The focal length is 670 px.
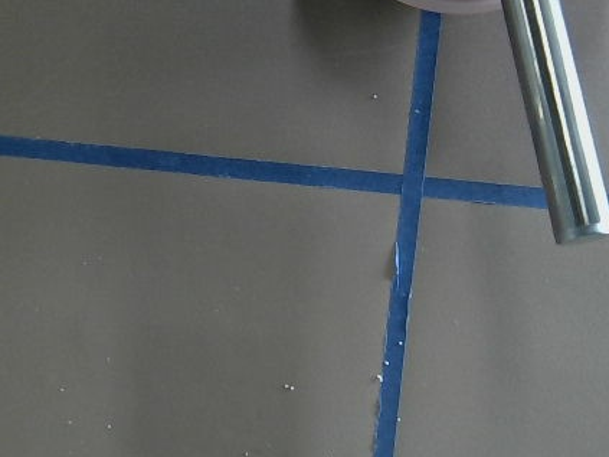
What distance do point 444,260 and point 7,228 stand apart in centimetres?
21.6

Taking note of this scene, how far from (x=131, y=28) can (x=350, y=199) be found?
13.6cm

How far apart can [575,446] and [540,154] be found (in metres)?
0.170

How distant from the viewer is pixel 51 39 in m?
0.342

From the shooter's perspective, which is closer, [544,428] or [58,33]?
[544,428]

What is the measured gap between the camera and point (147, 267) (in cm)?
33.5

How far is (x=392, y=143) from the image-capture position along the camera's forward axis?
322 mm

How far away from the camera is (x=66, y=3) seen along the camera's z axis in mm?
342

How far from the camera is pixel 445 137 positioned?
0.319 m

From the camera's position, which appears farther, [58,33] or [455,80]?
[58,33]

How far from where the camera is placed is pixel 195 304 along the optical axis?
332 millimetres

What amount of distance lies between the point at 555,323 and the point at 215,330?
16.6cm

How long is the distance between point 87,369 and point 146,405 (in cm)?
3.4

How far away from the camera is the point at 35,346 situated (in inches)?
13.44

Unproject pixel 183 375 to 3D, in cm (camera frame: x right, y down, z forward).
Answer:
(-5.9, 7.3, 33.2)

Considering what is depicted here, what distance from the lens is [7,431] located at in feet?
1.124

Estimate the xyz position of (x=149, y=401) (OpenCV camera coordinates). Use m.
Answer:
(-0.077, 0.086, 0.334)

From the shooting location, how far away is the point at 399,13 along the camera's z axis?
322 mm

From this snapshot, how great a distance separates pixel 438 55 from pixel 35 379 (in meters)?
0.255

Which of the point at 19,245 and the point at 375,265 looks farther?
the point at 19,245

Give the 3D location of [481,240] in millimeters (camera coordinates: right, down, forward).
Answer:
(86, 6, 316)
